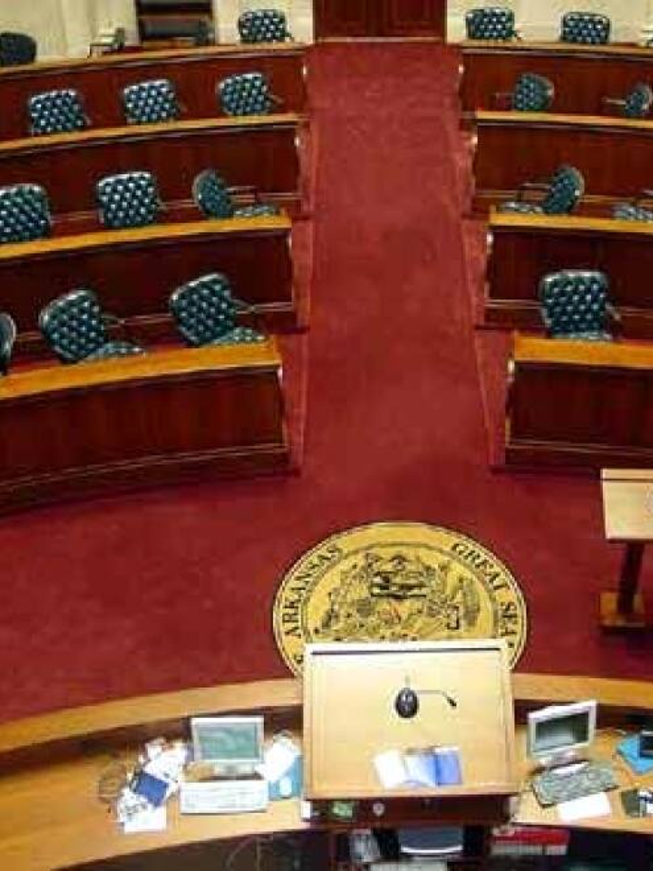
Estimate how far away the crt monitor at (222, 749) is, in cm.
432.4
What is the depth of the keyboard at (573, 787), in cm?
444.1
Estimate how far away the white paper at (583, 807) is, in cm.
437.5
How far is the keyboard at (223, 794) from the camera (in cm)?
438.3
